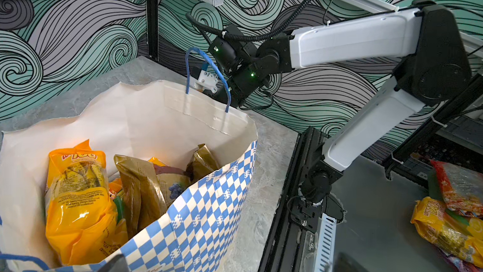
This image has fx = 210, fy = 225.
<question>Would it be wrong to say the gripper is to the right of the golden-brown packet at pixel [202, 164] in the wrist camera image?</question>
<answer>no</answer>
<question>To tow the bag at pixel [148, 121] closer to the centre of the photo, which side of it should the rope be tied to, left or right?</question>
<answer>right</answer>
